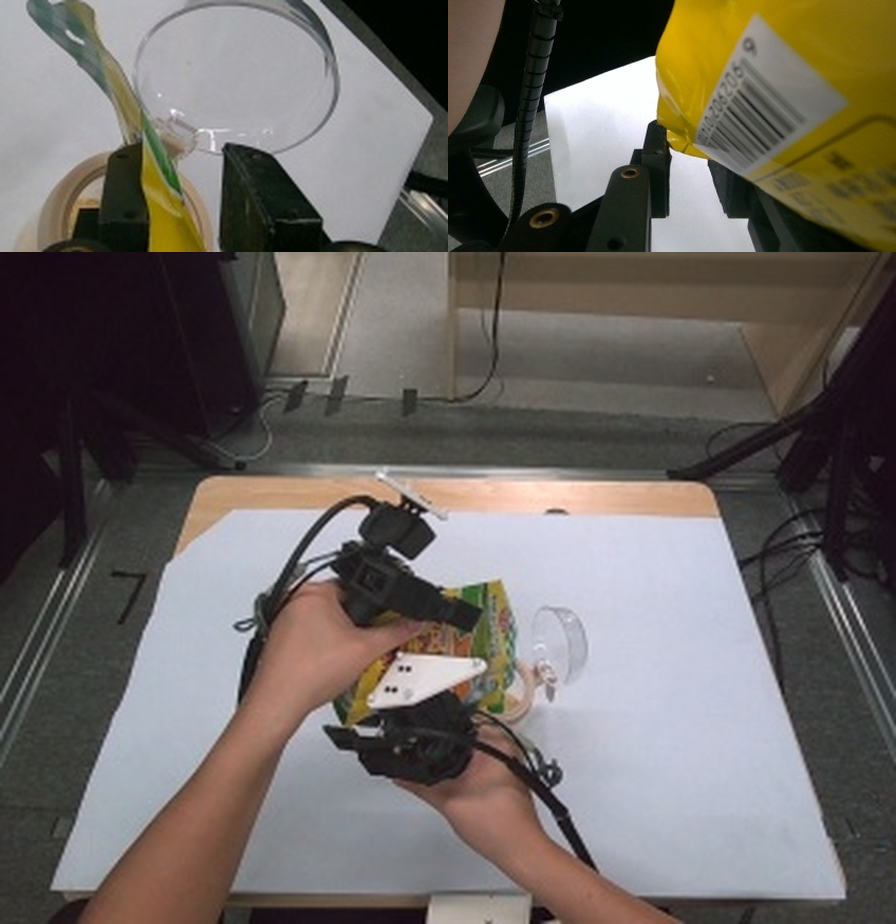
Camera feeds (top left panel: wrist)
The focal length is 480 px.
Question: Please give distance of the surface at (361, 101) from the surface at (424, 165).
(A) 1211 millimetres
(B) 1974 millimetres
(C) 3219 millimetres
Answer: A

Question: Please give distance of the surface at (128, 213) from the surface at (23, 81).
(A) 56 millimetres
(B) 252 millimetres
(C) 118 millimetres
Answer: B

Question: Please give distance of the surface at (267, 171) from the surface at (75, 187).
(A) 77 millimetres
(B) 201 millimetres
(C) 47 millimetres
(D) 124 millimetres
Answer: D

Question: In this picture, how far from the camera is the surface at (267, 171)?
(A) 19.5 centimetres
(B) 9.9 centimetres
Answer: B

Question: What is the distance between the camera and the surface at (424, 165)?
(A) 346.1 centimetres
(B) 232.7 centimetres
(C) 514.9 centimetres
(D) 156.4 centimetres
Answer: D

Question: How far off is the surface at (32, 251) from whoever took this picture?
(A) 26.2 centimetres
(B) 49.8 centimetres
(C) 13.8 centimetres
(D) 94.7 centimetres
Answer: A

